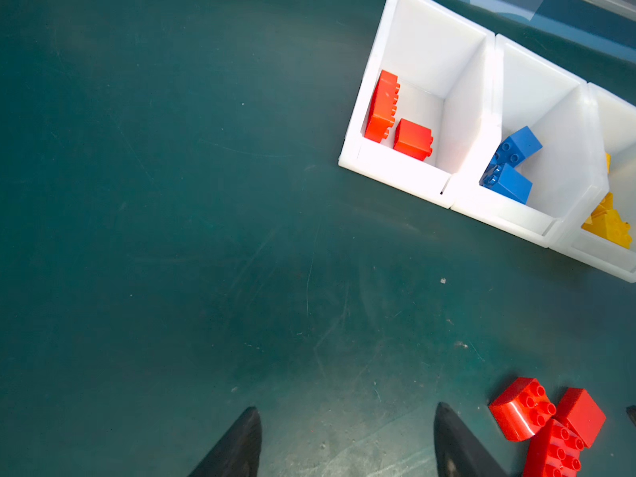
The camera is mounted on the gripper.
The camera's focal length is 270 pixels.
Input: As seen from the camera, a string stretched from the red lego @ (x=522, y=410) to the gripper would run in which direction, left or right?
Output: Left.
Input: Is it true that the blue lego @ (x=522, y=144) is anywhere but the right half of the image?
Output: No.
